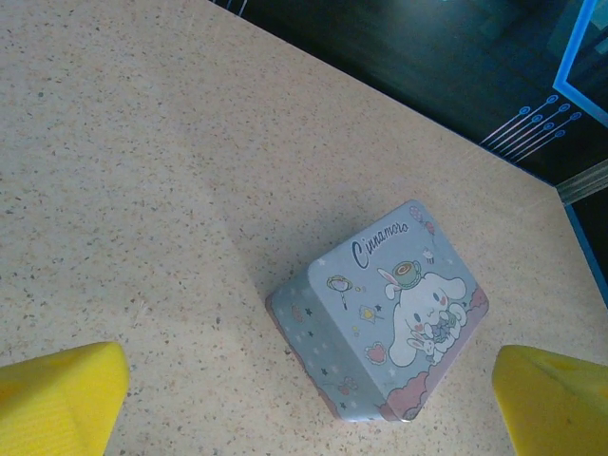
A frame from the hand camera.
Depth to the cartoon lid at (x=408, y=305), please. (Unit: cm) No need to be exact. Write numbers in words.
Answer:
Thirty centimetres
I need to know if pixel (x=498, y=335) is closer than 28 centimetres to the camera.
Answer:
No
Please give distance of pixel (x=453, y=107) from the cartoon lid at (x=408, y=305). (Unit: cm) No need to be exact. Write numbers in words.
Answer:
Forty-eight centimetres
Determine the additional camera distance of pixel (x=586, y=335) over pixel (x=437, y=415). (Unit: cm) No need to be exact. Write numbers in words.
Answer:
Twenty-two centimetres
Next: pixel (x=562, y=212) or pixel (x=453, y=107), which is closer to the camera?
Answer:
Pixel (x=453, y=107)
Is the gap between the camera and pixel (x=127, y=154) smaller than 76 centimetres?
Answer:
Yes
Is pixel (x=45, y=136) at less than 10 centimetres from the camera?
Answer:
No
